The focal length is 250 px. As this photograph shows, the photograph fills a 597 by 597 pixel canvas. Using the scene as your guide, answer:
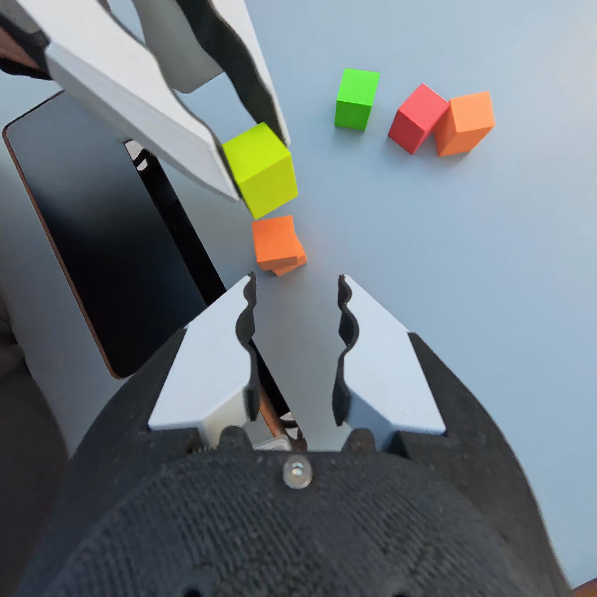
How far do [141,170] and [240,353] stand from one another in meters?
0.223

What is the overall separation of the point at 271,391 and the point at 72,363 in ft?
0.549

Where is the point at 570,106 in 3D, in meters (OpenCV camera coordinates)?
(0.204, -0.144, 0.188)

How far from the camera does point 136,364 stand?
0.202m

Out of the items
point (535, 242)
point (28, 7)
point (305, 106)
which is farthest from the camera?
point (305, 106)

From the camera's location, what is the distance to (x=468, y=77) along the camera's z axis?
0.644 ft

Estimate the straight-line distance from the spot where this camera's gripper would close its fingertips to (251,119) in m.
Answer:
0.152

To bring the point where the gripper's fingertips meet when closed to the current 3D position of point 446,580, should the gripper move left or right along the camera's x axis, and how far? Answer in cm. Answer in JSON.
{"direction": "right", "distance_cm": 2.2}

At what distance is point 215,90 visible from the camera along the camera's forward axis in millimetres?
214

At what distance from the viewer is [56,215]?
21.8 centimetres

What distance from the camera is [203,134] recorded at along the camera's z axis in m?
0.090

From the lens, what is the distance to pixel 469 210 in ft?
0.622

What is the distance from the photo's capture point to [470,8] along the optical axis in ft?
0.655

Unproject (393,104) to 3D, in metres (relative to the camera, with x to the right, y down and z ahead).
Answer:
(0.076, -0.155, 0.200)

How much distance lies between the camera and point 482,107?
6.63 inches

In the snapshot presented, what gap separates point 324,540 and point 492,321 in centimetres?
19.8

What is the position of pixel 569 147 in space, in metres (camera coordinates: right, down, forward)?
(0.201, -0.112, 0.186)

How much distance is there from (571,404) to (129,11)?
1.572 ft

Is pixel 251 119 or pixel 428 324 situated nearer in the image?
pixel 428 324

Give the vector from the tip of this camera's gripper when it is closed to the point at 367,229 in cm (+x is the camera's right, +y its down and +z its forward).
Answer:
(5.4, -4.0, 4.3)

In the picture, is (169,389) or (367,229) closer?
(169,389)

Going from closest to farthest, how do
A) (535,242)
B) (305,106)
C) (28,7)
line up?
1. (28,7)
2. (535,242)
3. (305,106)

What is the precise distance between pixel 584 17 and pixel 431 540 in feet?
1.164

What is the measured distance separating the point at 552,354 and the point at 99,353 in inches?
13.59

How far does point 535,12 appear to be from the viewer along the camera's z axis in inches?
7.67

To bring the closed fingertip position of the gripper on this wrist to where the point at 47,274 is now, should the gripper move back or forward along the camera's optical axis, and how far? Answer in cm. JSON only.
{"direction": "forward", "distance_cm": 6.2}
